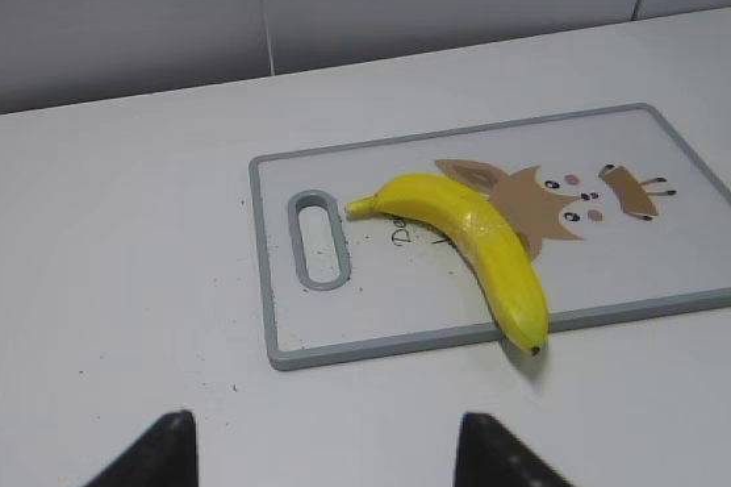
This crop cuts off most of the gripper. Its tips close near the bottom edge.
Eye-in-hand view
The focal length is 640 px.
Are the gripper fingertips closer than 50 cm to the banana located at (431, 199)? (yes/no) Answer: yes
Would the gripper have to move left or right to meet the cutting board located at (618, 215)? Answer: right
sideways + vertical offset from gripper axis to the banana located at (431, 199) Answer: 8 cm right and 3 cm down
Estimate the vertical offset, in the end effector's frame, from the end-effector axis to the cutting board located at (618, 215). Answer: 5 cm down
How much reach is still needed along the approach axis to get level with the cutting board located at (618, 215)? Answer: around 38 cm
